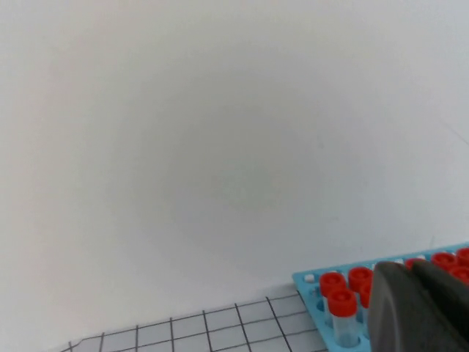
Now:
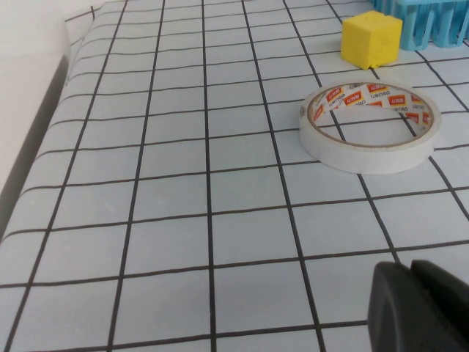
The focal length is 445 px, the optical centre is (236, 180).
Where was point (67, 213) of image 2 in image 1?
out of view
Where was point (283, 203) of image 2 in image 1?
out of view
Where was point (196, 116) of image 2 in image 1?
out of view
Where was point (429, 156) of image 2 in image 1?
out of view
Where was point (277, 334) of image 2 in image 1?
out of view
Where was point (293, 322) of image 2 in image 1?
out of view
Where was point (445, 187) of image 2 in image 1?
out of view
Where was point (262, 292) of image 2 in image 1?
out of view
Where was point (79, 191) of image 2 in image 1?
out of view
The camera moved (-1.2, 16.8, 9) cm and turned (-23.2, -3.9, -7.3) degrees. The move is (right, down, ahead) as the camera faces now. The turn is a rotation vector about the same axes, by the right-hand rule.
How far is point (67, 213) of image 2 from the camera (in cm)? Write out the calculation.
Match in image 1: out of view, so can't triangulate
Depth ≈ 30.4 cm
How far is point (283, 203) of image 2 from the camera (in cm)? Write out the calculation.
Match in image 1: out of view, so can't triangulate
Depth ≈ 29.8 cm
